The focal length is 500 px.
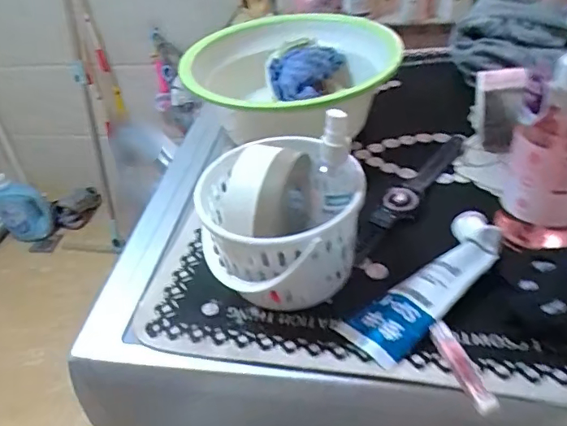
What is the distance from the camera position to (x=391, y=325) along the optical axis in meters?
0.38

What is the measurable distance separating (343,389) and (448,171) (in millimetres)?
291

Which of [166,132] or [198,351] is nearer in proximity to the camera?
[198,351]

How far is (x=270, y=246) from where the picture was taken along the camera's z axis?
0.36m

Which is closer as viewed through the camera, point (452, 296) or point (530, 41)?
point (452, 296)

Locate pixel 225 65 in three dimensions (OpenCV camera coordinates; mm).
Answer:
(-81, -206, 695)

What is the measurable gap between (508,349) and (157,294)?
0.958 feet

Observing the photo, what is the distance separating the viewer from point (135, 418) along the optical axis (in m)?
0.46

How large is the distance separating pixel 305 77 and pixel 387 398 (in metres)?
0.39

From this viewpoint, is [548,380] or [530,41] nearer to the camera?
[548,380]

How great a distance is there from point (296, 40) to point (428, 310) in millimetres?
433

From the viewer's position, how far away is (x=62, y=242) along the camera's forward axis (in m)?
2.03

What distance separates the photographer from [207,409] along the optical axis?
426mm

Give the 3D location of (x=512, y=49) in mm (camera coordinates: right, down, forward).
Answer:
(293, -209, 637)

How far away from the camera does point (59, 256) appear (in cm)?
201.5

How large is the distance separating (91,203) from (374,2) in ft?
4.51

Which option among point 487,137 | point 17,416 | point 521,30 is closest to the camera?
point 487,137

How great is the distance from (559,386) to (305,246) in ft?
0.66

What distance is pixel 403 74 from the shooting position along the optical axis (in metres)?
0.77

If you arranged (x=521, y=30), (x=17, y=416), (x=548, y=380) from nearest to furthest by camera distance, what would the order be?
(x=548, y=380) < (x=521, y=30) < (x=17, y=416)

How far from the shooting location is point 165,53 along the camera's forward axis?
172.5 cm

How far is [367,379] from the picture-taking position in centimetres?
36.8

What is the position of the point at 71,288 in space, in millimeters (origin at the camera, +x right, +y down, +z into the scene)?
(-814, 288, 1903)
